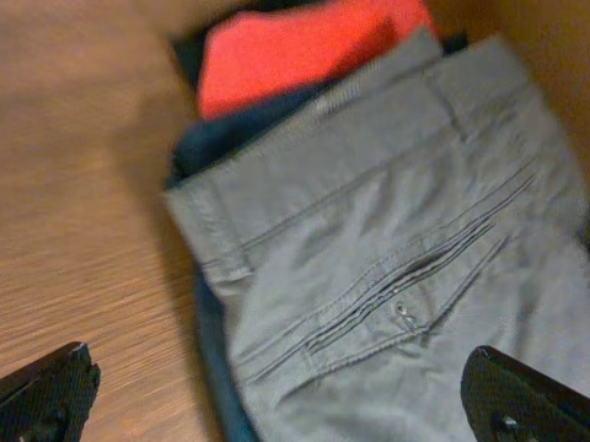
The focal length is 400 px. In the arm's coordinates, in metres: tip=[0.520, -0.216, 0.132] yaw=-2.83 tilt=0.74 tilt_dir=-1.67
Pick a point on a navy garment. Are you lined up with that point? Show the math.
Navy garment: at (216, 136)
Going straight down, the gripper lands at: (201, 339)
Gap right in the image ~ 0.001 m
Gap up in the image ~ 0.102 m
Image right, in the arm's axes = (cos(yaw), sin(yaw)) = (cos(-2.83), sin(-2.83)) = (-0.952, -0.307)
Image up, in the arm's axes = (-sin(yaw), cos(yaw)) = (0.307, -0.952)
Move = gap right * image right + gap up * image up = 0.001 * (-0.952, -0.307) + 0.102 * (0.307, -0.952) = (0.030, -0.097) m
Target = tip + move = (0.520, -0.216) + (0.030, -0.097) = (0.550, -0.313) m
Distance to move = sqrt(0.030**2 + (-0.097)**2) = 0.102 m
Lined up (within 0.02 m)? 0.102 >= 0.02, so no
